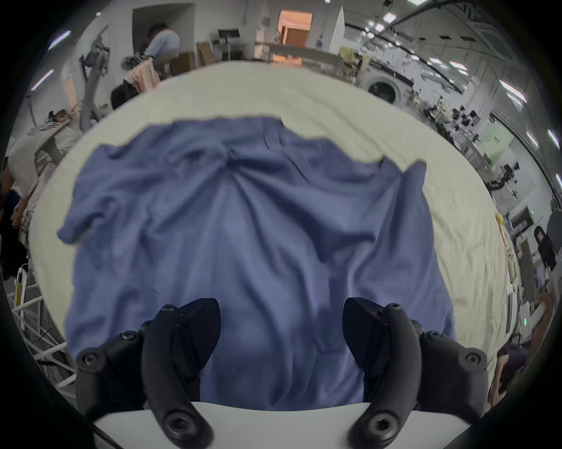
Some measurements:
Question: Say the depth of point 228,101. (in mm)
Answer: Approximately 256 mm

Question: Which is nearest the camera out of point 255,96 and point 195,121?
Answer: Point 195,121

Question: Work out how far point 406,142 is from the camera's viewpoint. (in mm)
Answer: Approximately 321 mm

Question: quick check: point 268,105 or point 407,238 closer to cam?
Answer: Point 407,238

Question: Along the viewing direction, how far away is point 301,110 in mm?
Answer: Approximately 269 mm

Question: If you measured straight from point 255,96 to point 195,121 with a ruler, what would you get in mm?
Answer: Approximately 151 mm

